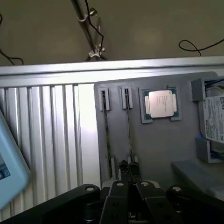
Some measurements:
### Say whether the grey tray at pixel (159, 149) is located less than 20 centimetres from the camera that shot this.
no

### Please determine whether the spot at (96, 93) is closer to the camera than the spot at (161, 217).
no

### Depth of the spot at (47, 160) minus depth of the spot at (121, 190)? Round it. Answer in a sentence.
From the viewpoint, the spot at (47, 160) is farther than the spot at (121, 190) by approximately 21 centimetres.

### what is distance of the spot at (132, 133) to the camera
Round it. Answer in a sentence.
The depth of the spot at (132, 133) is 30 centimetres.

### distance from camera to the spot at (33, 28)? Round it. Answer in a sentence.
Looking through the camera, the spot at (33, 28) is about 115 centimetres away.

### Roughly how far is the spot at (121, 190) from the grey tray at pixel (159, 149) in the actual scene? Round it. Answer in a sentence.
The direct distance between the spot at (121, 190) and the grey tray at pixel (159, 149) works out to 22 centimetres.

